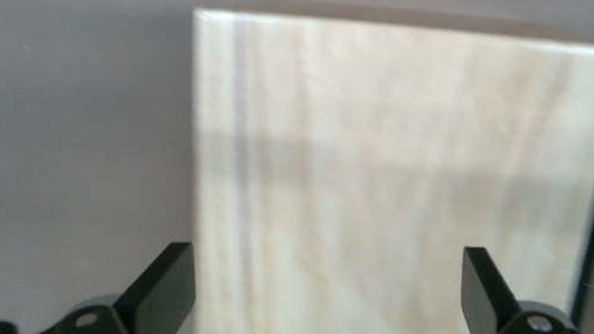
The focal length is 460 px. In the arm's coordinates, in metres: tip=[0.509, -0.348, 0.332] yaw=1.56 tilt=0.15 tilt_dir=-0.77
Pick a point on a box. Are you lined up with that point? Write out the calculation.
Box: pixel (412, 153)
Spot straight below the gripper: (363, 156)
Gap right in the image ≈ 0.032 m
Gap up in the image ≈ 0.002 m
Image right, in the arm's axes = (cos(yaw), sin(yaw)) = (cos(1.56), sin(1.56)) = (0.011, 1.000)
Image up, in the arm's axes = (-sin(yaw), cos(yaw)) = (-1.000, 0.011)
Move = gap right × image right + gap up × image up = 0.032 × (0.011, 1.000) + 0.002 × (-1.000, 0.011) = (-0.002, 0.032) m
Target = tip + move = (0.509, -0.348) + (-0.002, 0.032) = (0.507, -0.316) m
Distance to move = √((-0.002)² + 0.032²) = 0.032 m
Lined up (within 0.02 m)? 0.032 ≥ 0.02, so no
